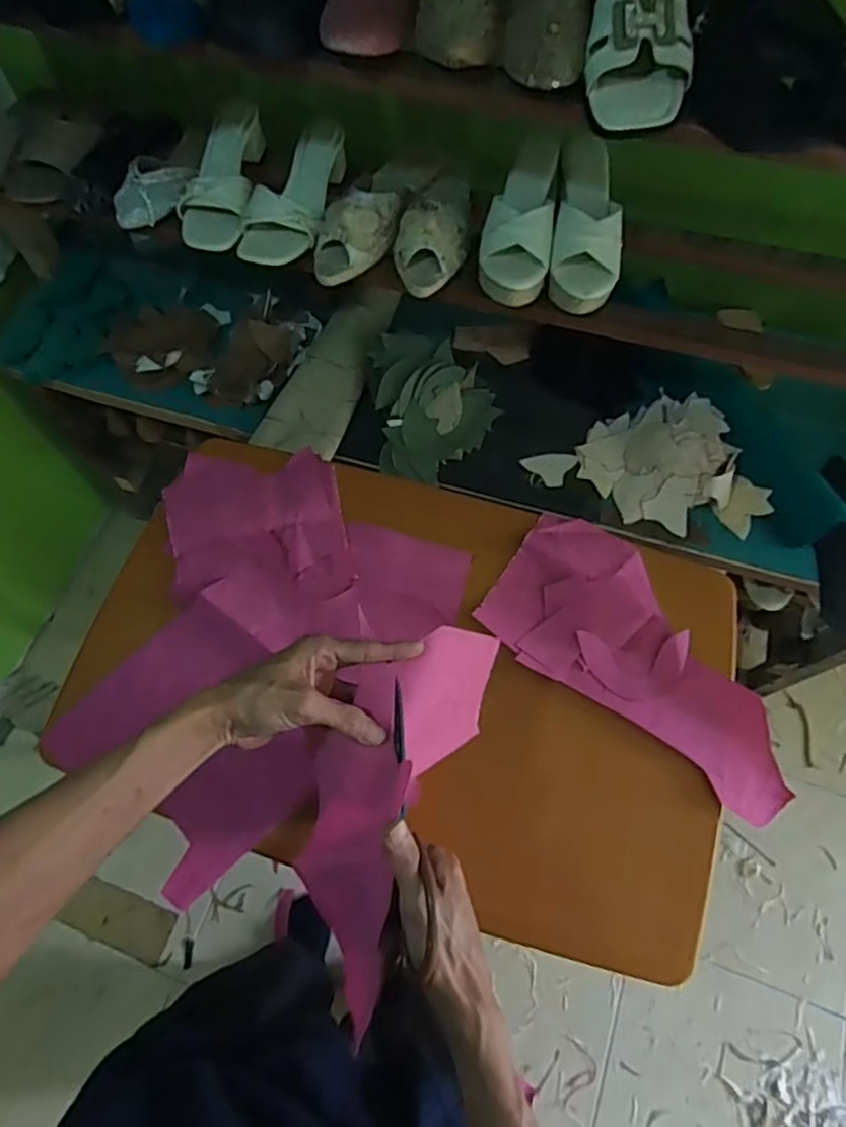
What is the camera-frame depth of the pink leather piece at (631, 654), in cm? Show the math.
Edges: (491, 587), (792, 798)
Physical span across the line of sight ≈ 43.6 cm
Span in the image = √((792 − 491)² + (798 − 587)²) = 368 px
Focal length ≈ 650 px
Distance = focal length × physical span ÷ span in the image = 650 × 43.6 ÷ 368 = 77.0 cm
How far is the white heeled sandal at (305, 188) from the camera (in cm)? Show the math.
Edges: (325, 120), (262, 265)
Physical span across the line of sight ≈ 20.9 cm
Span in the image = √((325 − 262)² + (265 − 120)²) = 158 px
Distance = focal length × physical span ÷ span in the image = 650 × 20.9 ÷ 158 = 86.0 cm
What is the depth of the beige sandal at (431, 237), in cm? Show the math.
Edges: (435, 179), (434, 294)
Physical span across the line of sight ≈ 14.5 cm
Span in the image = √((435 − 434)² + (294 − 179)²) = 115 px
Distance = focal length × physical span ÷ span in the image = 650 × 14.5 ÷ 115 = 82.0 cm
